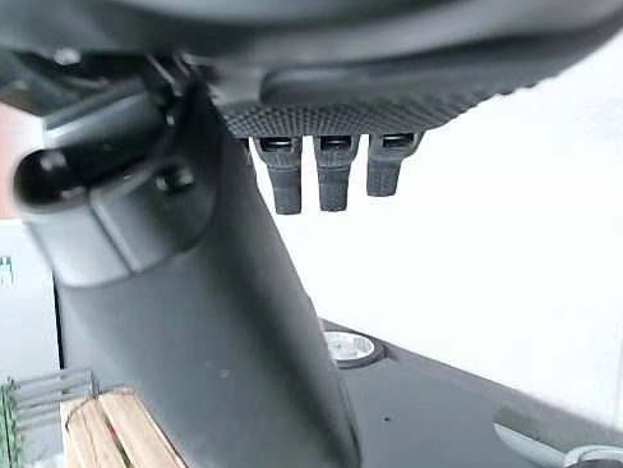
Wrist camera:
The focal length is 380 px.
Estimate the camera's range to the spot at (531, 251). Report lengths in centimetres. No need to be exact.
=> 60
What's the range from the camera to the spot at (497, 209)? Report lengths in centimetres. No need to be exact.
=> 64
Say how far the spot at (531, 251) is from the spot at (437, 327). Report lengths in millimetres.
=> 219
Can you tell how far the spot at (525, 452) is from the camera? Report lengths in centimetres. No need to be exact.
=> 49
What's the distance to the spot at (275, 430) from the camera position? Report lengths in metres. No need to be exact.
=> 0.07
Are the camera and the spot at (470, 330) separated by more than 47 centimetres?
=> yes
